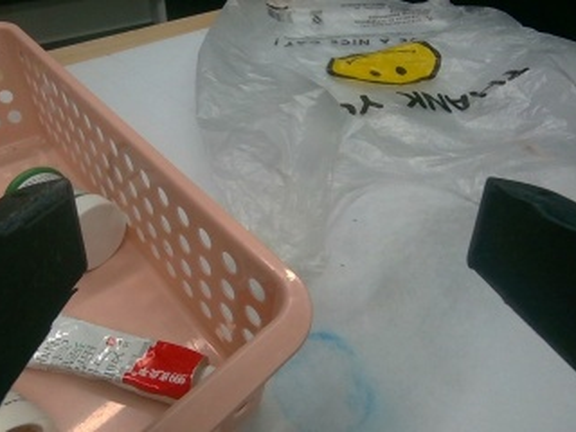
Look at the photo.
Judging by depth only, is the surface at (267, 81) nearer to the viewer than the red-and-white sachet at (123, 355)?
No
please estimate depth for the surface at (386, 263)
Its depth is about 23.9 cm.
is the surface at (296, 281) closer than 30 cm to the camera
Yes
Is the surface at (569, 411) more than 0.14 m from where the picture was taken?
Yes
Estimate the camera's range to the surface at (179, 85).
Somewhere near 36.6 cm.
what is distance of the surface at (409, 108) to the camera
Maybe 36.8 cm.
